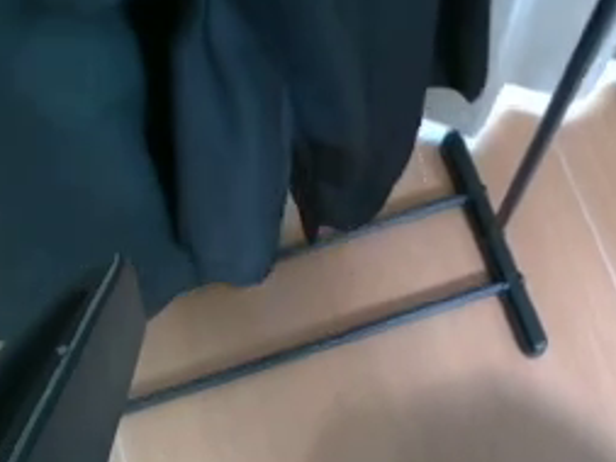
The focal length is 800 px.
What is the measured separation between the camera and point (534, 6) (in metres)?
1.100

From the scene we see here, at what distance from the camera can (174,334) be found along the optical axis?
4.187 feet

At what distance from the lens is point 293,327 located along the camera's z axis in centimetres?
127.5

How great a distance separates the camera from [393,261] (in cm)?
131.8

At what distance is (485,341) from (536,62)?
45.4 centimetres

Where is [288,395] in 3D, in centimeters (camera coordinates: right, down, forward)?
(-3.2, 26.0, 123.0)

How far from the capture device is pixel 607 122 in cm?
141.1

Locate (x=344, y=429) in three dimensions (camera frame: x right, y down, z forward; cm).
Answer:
(5.5, 30.9, 120.4)

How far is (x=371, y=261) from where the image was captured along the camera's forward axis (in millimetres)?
1320

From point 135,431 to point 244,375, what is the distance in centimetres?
18.6

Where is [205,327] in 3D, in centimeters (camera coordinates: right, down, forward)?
(-16.5, 15.7, 128.0)

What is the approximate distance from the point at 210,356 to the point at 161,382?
0.280 feet

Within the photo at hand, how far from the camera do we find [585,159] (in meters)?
1.382

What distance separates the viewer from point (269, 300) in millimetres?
1294

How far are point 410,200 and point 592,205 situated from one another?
31.9cm

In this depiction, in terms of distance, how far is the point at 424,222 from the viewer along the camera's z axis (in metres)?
1.344
